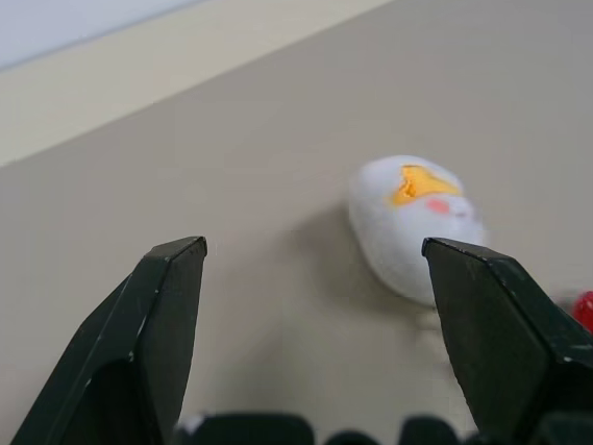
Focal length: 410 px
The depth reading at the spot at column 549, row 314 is 67 mm.
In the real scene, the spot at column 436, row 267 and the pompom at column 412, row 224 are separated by 58 mm, point to point.
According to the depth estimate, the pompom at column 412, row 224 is 158 mm from the camera.
